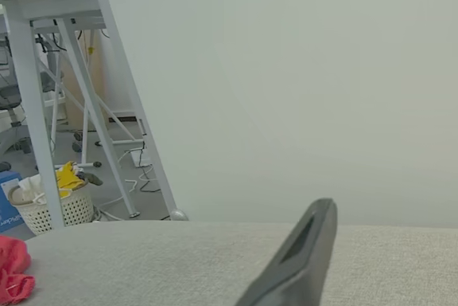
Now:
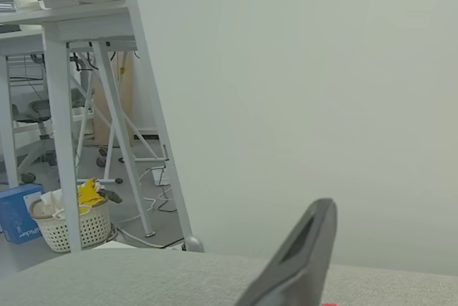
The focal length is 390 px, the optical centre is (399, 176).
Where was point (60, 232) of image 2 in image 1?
[42, 217]
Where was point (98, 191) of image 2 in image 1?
[77, 174]
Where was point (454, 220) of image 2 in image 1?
[434, 178]
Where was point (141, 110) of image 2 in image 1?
[114, 92]
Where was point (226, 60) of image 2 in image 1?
[197, 29]
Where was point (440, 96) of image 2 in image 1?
[414, 55]
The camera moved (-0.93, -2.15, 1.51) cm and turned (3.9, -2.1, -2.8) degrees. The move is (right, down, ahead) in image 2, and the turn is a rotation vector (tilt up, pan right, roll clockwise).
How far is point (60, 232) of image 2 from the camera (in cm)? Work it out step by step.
Same point in image 1: (42, 217)
Lens distortion: too large to triangulate
Estimated depth ≈ 135.5 cm
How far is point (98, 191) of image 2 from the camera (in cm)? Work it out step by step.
Same point in image 1: (77, 174)
Lens distortion: too large to triangulate
Estimated depth ≈ 145.5 cm
